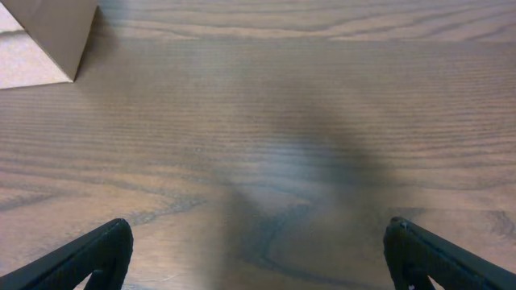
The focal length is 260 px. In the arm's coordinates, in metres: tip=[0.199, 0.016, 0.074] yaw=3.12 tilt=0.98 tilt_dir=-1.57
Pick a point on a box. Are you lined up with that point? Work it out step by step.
Box: pixel (45, 25)
Where the gripper would land if lowered straight down: (260, 268)
Error right in the image ≈ -0.183 m
Error up in the image ≈ 0.184 m
Image right, in the arm's axes = (cos(yaw), sin(yaw)) = (cos(3.12), sin(3.12)) = (-1.000, 0.022)
Image up, in the arm's axes = (-sin(yaw), cos(yaw)) = (-0.022, -1.000)
Move = error right · image right + error up · image up = -0.183 · (-1.000, 0.022) + 0.184 · (-0.022, -1.000) = (0.179, -0.188) m
Target = tip + move = (0.199, 0.016) + (0.179, -0.188) = (0.378, -0.172) m
Distance to move = √(0.179² + (-0.188)²) = 0.260 m
Lined up (within 0.02 m)? 0.260 ≥ 0.02, so no
